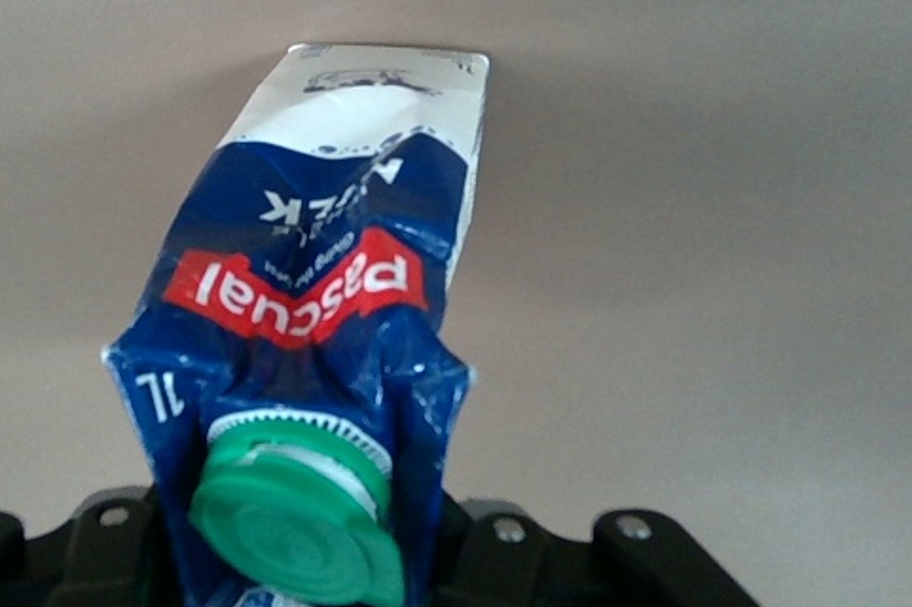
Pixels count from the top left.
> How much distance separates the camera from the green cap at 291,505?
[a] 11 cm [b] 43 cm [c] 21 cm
[a]
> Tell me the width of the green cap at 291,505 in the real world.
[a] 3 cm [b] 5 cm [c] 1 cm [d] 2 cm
[a]
